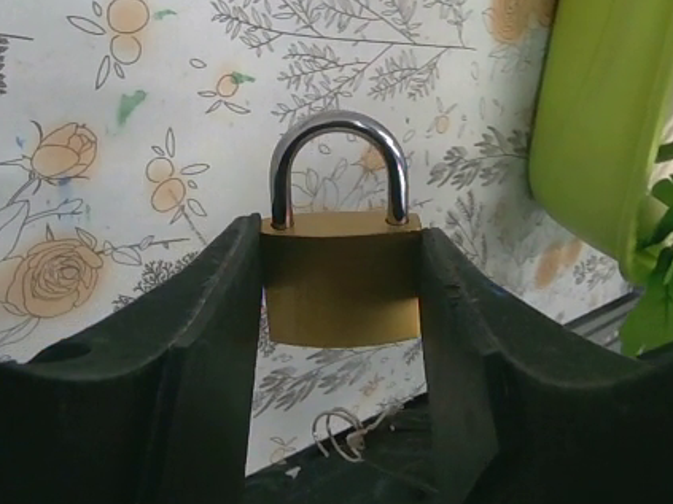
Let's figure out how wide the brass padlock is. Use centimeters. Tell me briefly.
The brass padlock measures 3.6 cm across.
